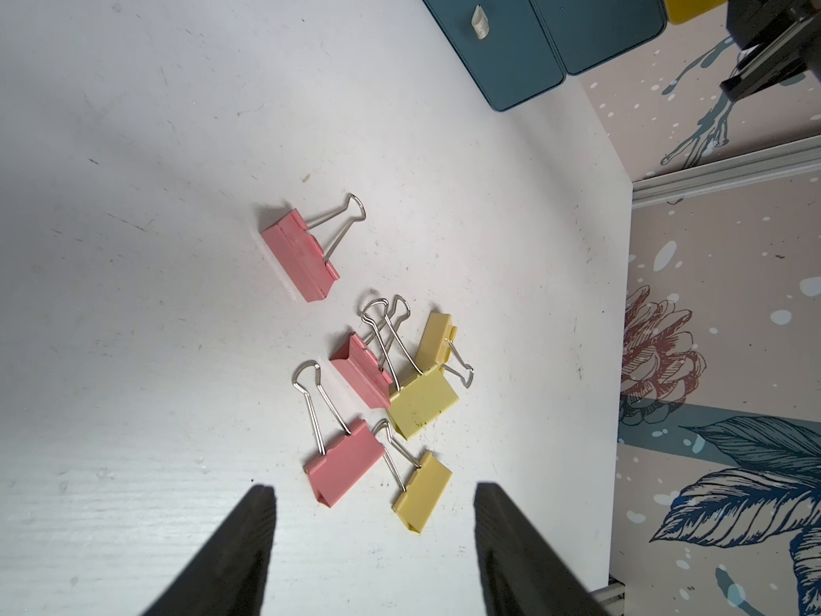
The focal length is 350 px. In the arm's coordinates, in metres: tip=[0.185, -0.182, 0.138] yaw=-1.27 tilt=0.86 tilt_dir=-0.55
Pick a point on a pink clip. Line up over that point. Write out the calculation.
Pink clip: pixel (295, 247)
Going straight down, the gripper lands at: (223, 408)
Offset right in the image ≈ 0.034 m
Offset up in the image ≈ 0.087 m
Image right, in the arm's axes = (cos(yaw), sin(yaw)) = (cos(-1.27), sin(-1.27)) = (0.296, -0.955)
Image up, in the arm's axes = (-sin(yaw), cos(yaw)) = (0.955, 0.296)
Move = offset right · image right + offset up · image up = 0.034 · (0.296, -0.955) + 0.087 · (0.955, 0.296) = (0.093, -0.007) m
New position = tip + move = (0.185, -0.182) + (0.093, -0.007) = (0.278, -0.189) m
Length of the move = √(0.093² + (-0.007)²) = 0.093 m
Already lined up (within 0.02 m)? 0.093 ≥ 0.02, so no
